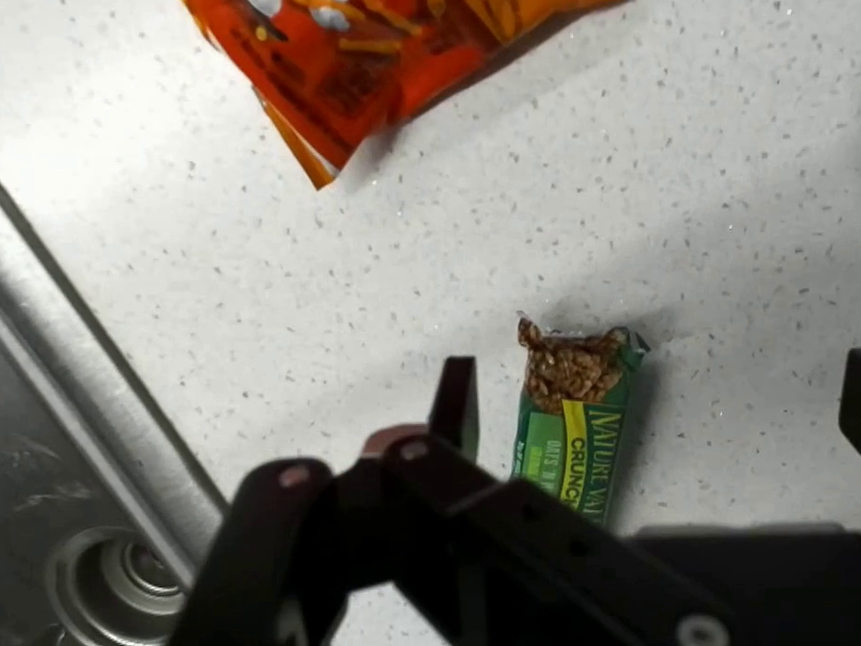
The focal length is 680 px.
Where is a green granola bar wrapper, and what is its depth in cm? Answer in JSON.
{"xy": [582, 367], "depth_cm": 24.8}
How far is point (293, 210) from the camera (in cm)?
26.3
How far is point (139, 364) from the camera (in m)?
0.287
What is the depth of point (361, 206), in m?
0.261
